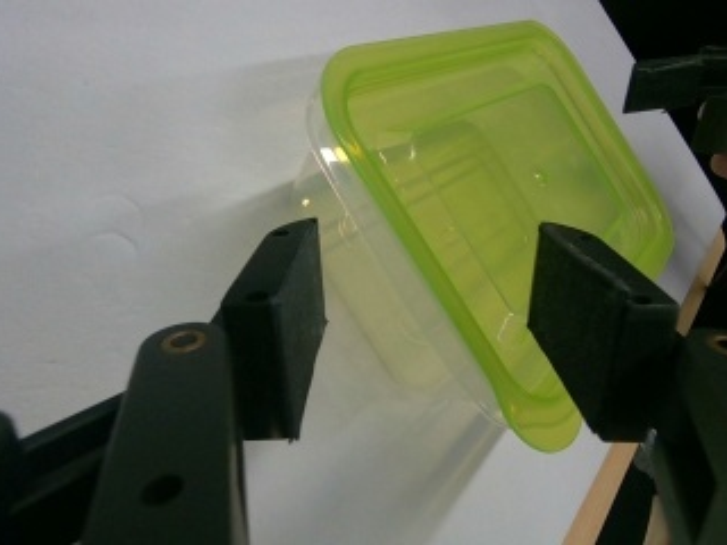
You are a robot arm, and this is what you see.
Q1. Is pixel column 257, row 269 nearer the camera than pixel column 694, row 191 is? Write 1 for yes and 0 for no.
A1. 1

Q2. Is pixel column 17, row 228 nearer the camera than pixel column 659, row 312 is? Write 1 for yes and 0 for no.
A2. 0

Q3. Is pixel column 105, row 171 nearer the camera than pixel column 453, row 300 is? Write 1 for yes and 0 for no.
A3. 0

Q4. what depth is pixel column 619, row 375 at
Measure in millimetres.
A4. approximately 79 millimeters

